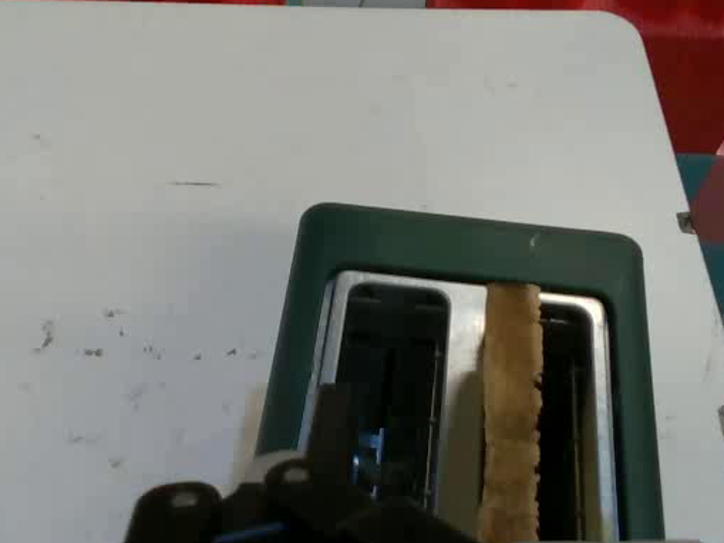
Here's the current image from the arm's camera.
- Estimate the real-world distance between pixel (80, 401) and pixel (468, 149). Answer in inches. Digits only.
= 10.9
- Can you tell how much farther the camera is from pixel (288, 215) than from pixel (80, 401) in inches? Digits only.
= 2.8
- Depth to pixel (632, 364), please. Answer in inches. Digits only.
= 11.2
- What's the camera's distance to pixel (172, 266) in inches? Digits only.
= 19.4
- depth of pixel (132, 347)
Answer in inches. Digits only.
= 18.3
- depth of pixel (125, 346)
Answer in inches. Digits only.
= 18.3
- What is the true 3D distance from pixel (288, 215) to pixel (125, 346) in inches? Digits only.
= 4.8
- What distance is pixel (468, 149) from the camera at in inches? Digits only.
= 21.6
